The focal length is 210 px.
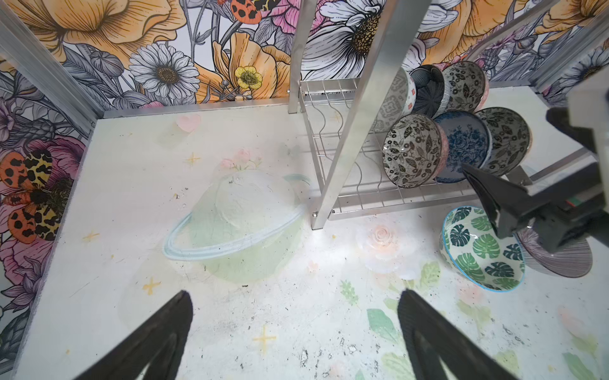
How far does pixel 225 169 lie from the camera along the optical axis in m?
0.42

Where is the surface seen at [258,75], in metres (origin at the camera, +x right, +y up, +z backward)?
(-0.087, 0.230, -0.489)

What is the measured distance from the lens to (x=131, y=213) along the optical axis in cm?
37.2

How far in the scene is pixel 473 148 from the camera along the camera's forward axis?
0.38 m

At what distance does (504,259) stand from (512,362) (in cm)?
13.4

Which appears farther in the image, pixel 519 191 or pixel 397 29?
pixel 519 191

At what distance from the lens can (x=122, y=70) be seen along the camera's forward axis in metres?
0.43

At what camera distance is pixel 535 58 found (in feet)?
1.93

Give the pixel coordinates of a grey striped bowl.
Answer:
[560,260]

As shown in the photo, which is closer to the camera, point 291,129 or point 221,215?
point 221,215

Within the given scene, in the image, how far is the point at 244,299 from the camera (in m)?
0.32

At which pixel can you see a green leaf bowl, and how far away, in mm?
(481,250), 366 mm

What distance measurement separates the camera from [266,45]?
1.430 ft

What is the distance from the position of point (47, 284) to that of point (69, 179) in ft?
0.67

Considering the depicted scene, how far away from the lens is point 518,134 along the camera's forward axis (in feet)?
1.21

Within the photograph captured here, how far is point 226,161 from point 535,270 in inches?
23.27

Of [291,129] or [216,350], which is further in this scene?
[291,129]

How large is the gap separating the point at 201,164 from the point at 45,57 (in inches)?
12.45

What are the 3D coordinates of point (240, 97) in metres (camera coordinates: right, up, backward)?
(-0.139, 0.198, -0.529)
